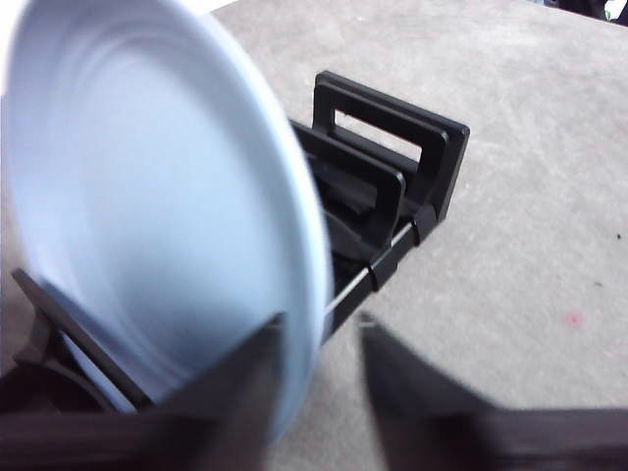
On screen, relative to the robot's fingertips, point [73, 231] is higher.
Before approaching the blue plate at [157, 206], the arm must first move 6.9 centimetres to the left and 1.8 centimetres up.
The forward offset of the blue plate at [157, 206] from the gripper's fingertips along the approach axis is 6.5 centimetres.
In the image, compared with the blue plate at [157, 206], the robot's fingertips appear lower.
